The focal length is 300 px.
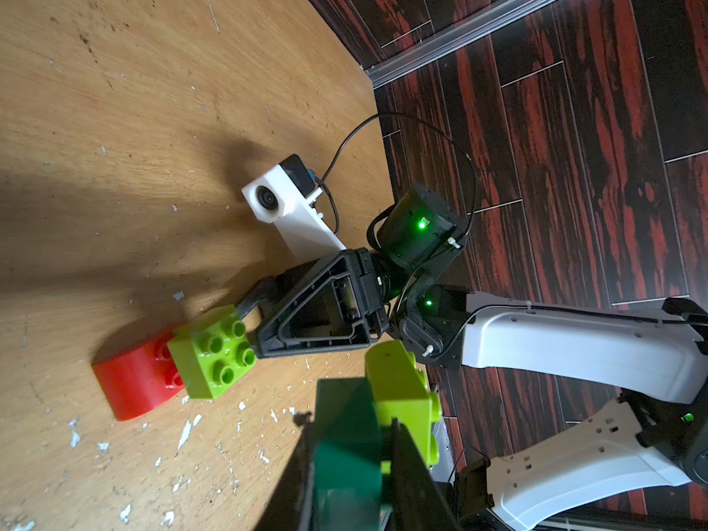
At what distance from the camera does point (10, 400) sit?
0.404ft

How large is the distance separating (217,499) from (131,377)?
0.351 feet

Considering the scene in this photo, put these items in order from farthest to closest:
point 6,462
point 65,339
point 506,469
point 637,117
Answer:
point 637,117 > point 506,469 > point 65,339 > point 6,462

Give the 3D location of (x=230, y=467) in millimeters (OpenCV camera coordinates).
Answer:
(-88, 135, 209)

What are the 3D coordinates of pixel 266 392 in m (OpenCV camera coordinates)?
(-0.075, 0.102, 0.251)

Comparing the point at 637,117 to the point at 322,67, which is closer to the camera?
the point at 322,67

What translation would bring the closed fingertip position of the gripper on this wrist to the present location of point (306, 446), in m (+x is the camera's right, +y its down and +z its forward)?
(-0.011, -0.006, -0.015)

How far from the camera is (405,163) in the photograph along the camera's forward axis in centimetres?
72.8

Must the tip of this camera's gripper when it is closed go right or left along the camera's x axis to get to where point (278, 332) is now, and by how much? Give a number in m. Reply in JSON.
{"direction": "left", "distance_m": 0.048}

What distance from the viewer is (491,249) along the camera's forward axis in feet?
2.17

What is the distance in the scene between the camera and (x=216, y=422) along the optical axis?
20.6 cm

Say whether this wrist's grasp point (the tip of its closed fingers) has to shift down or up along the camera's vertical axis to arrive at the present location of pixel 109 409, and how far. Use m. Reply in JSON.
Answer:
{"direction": "down", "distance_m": 0.019}

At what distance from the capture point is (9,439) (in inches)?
4.76

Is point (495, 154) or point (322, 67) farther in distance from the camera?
point (495, 154)

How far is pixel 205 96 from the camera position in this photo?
9.77 inches

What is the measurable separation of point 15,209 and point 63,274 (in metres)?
0.03

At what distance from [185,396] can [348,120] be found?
48.4 centimetres

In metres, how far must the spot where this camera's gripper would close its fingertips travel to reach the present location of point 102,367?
0.14

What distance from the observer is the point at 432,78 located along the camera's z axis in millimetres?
693

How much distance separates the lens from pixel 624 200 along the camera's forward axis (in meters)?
0.56

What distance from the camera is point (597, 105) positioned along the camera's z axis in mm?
572

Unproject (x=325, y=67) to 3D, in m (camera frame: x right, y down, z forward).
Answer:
(-0.045, -0.300, 0.484)

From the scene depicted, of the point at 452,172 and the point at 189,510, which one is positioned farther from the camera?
the point at 452,172

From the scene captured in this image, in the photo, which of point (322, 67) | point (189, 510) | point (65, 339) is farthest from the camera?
point (322, 67)

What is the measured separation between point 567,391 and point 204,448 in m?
0.71

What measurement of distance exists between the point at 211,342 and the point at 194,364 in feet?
0.04

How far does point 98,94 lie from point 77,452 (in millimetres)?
184
